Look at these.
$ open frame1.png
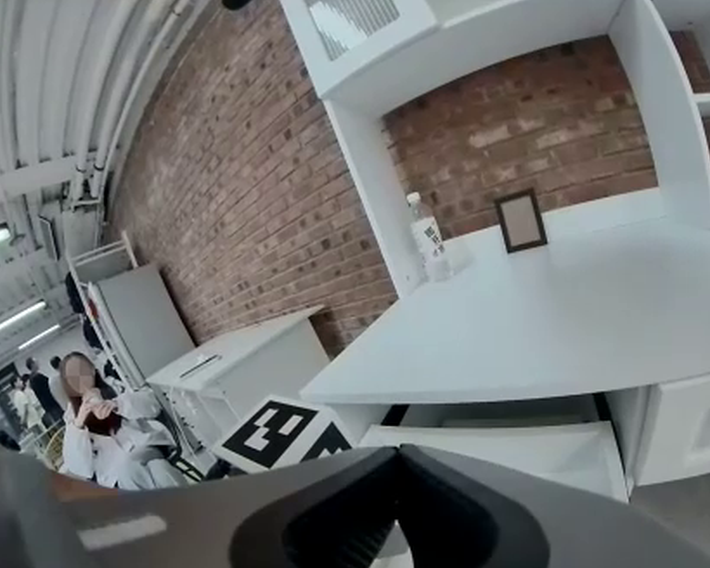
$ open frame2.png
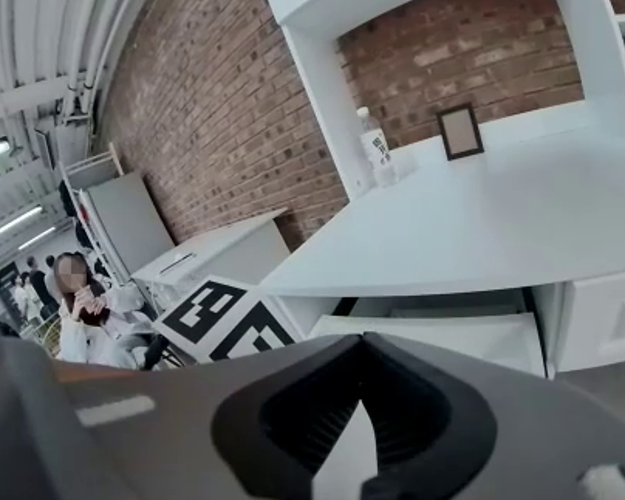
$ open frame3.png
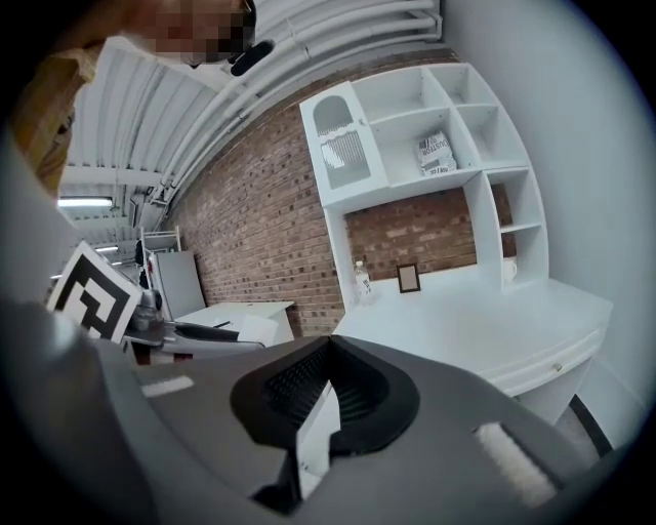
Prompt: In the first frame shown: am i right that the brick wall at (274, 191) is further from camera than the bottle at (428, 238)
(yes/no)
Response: Yes

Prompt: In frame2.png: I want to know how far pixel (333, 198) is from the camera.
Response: 39.2 inches

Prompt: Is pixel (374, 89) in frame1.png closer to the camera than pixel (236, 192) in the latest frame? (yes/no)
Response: Yes

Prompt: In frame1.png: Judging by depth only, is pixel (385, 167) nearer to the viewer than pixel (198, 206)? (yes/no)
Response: Yes

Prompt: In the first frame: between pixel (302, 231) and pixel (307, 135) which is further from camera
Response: Pixel (302, 231)

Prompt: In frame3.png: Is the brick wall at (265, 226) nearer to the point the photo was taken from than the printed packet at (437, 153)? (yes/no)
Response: No

